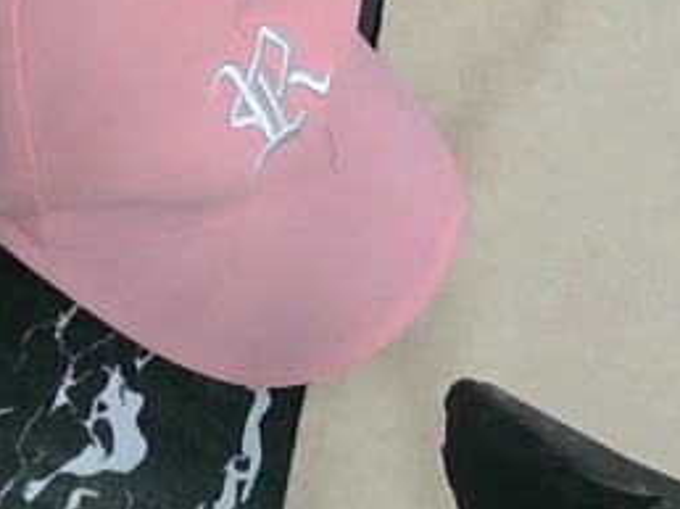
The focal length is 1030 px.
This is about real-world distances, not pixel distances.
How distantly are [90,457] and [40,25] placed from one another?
0.167 m

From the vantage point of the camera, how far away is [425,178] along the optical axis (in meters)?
0.404

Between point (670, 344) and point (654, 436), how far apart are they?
4.4 centimetres

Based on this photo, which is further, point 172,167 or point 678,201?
point 678,201

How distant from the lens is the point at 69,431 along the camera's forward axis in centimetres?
36.7

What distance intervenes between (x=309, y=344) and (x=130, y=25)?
0.153 meters

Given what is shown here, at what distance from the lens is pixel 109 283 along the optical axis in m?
0.359

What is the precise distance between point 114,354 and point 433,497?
0.148 metres

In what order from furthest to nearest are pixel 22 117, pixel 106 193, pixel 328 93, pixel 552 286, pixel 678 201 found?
pixel 678 201
pixel 552 286
pixel 328 93
pixel 106 193
pixel 22 117

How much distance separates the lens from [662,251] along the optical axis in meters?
0.511

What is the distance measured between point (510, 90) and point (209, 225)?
18.9 centimetres

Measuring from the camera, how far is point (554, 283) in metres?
0.479

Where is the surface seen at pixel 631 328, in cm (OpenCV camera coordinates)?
(13.0, 3.4, 49.6)

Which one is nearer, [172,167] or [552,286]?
[172,167]

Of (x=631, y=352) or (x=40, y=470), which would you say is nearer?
(x=40, y=470)

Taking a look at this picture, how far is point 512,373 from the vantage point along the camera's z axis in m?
0.462

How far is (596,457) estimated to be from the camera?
0.119 metres

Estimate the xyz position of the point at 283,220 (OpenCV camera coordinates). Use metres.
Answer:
(-0.021, -0.012, 0.365)

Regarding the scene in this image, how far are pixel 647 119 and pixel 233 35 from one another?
0.906 ft

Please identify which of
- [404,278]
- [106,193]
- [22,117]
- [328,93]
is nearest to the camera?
[22,117]

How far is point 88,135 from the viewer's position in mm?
288

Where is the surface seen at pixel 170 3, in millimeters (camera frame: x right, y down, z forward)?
(-48, -70, 284)

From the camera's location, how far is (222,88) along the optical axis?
0.307m
